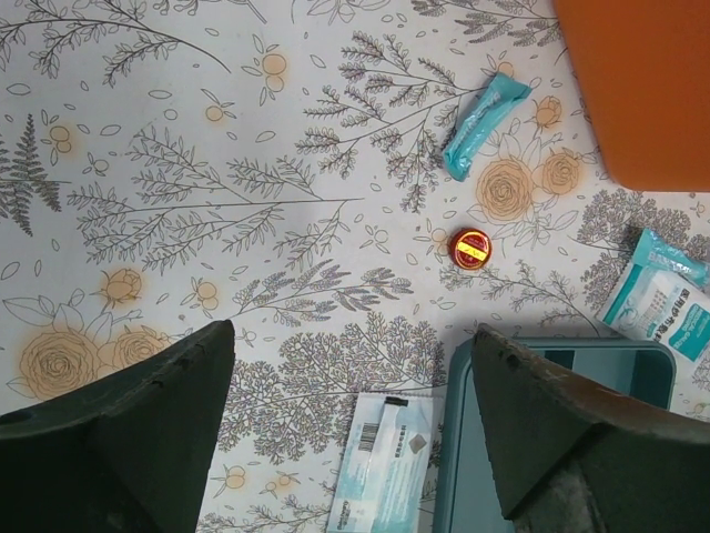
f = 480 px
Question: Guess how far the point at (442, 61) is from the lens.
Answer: 281 mm.

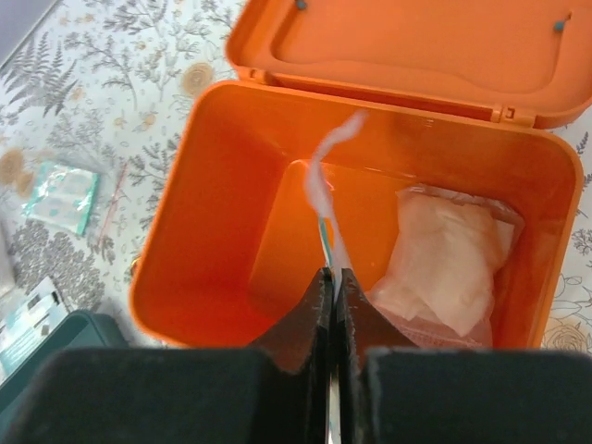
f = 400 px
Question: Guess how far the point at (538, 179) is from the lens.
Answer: 208 mm.

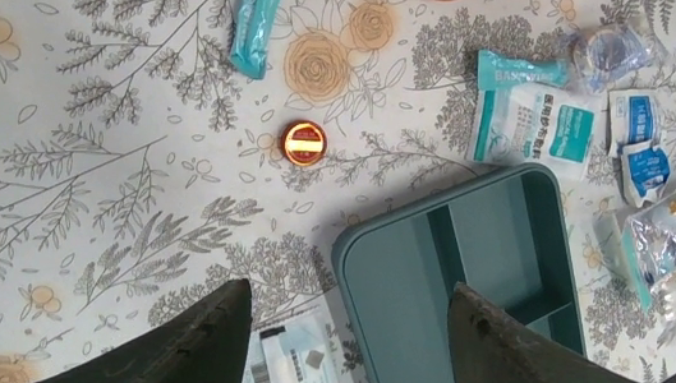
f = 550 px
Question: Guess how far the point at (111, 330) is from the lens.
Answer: 299 mm.

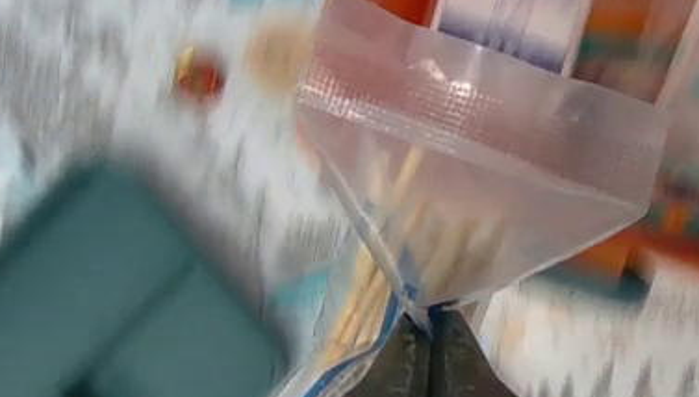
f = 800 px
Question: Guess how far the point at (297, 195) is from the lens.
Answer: 412 mm.

